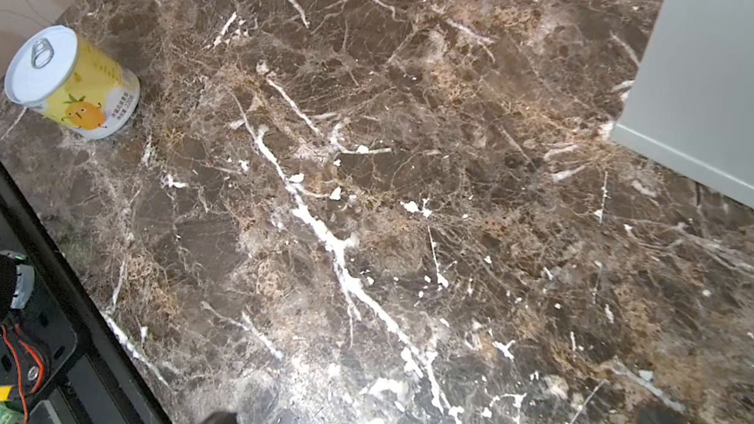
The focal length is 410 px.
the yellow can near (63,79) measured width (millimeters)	70
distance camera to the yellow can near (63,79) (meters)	0.339
